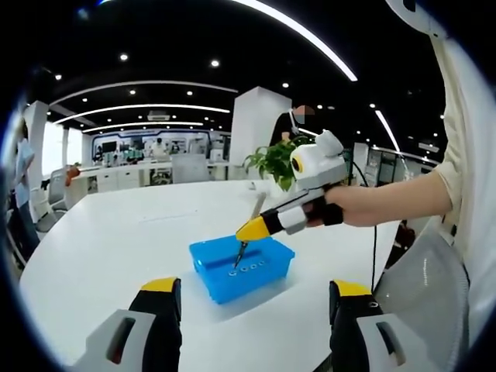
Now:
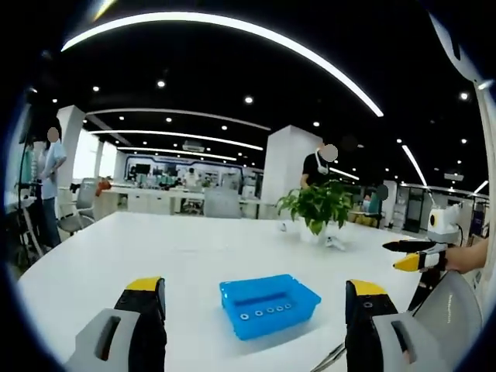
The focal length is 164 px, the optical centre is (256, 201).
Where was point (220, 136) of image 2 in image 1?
[185, 102]
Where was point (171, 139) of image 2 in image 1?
[136, 111]
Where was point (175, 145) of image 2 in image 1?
[140, 117]
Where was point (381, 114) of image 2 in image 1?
[355, 78]
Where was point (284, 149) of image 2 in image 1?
[252, 111]
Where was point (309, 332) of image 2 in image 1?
[286, 290]
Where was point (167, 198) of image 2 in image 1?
[135, 172]
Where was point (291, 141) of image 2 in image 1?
[258, 103]
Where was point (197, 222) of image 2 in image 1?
[166, 190]
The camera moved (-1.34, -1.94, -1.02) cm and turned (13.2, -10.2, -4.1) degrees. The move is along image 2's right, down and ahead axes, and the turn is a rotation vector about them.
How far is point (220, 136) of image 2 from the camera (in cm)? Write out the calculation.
Match in image 1: (185, 102)
Lens distortion: too large to triangulate
Estimated depth ~ 480.2 cm
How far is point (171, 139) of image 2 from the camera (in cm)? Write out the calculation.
Match in image 1: (136, 111)
Lens distortion: too large to triangulate
Estimated depth ~ 472.2 cm
